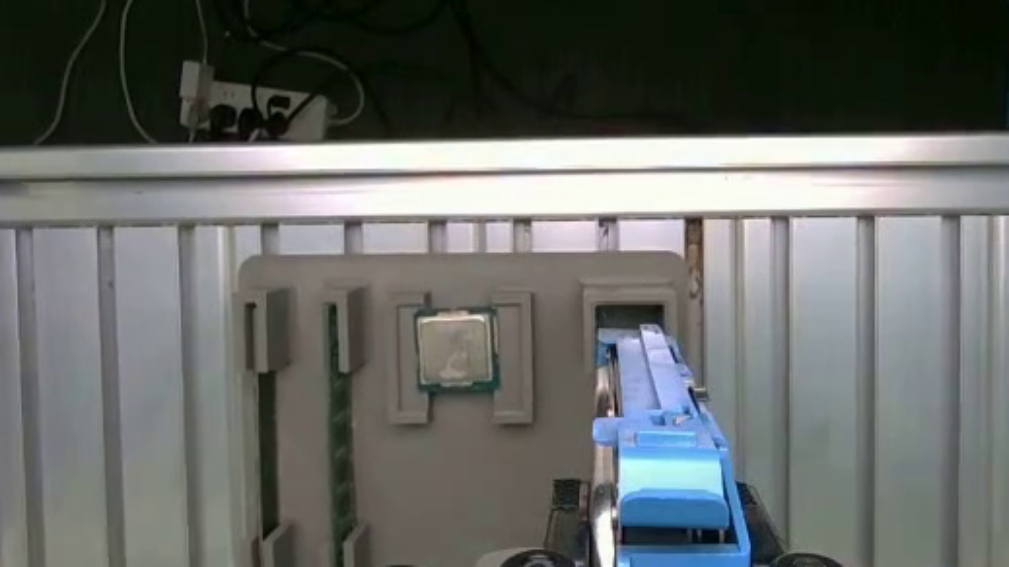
**Do you know how wide the processor chip at (457, 340) is? (in cm)**
3.4

**How far away from the viewer does the processor chip at (457, 340) sit? (in cm)**
34.0

